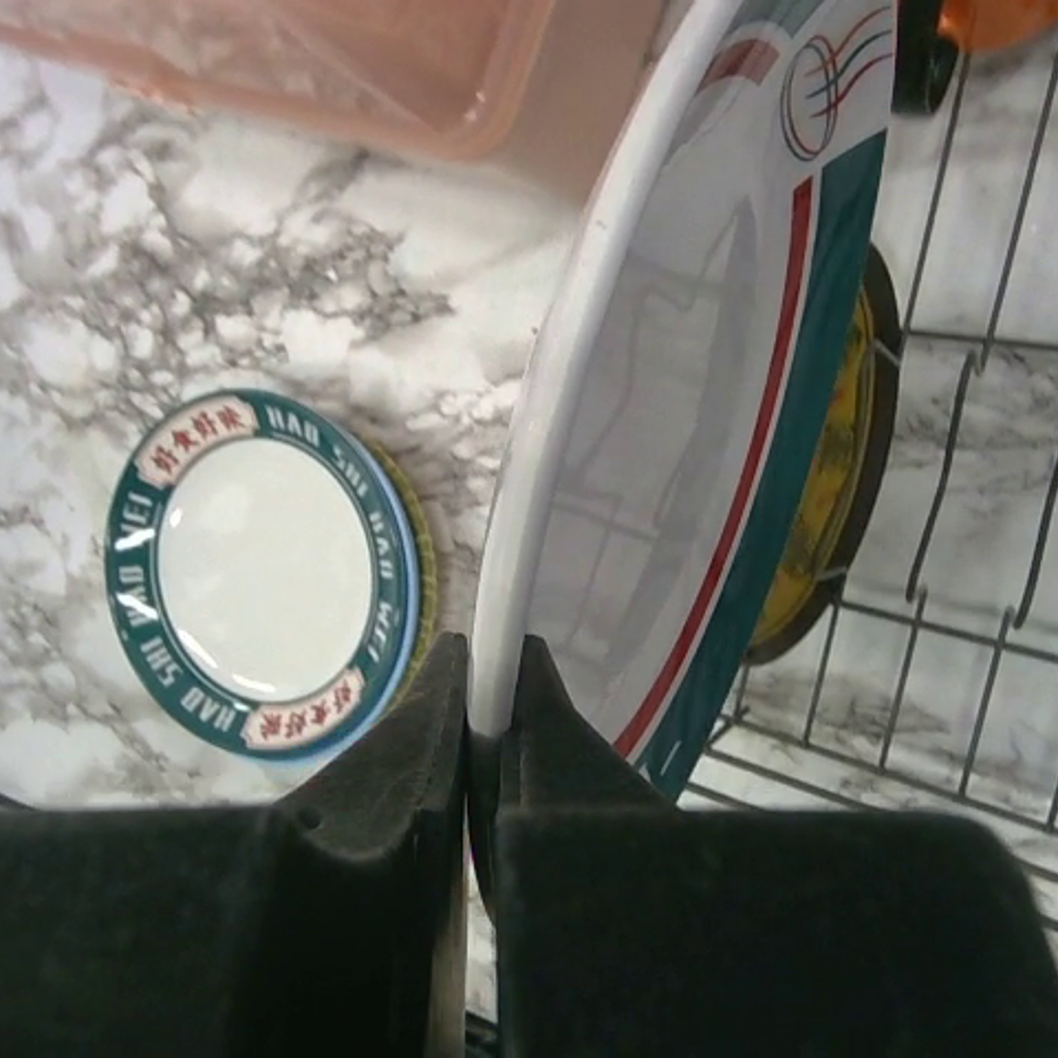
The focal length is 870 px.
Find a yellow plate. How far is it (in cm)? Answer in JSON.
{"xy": [849, 457], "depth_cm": 32.3}
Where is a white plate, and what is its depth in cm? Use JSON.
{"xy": [261, 545], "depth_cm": 48.6}
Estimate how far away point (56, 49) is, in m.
0.429
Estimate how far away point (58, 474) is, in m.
0.635
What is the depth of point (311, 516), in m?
0.468
